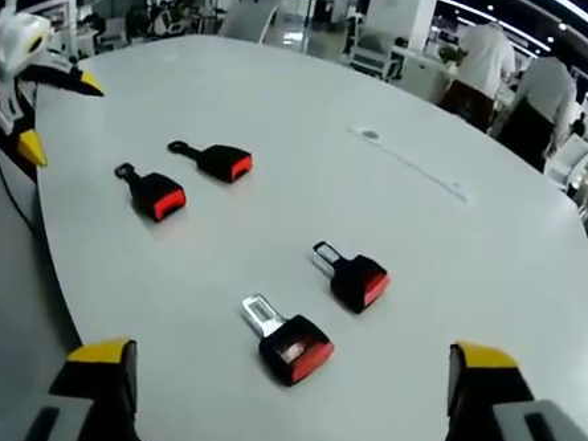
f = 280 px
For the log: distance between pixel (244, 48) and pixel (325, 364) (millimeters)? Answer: 1386
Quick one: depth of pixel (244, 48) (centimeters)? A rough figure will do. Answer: 117
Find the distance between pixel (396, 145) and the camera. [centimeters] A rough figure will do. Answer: 56
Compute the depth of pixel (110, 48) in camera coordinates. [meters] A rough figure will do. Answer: 3.45
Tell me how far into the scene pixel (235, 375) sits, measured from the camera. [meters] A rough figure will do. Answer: 0.20
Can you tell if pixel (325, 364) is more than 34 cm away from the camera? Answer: no
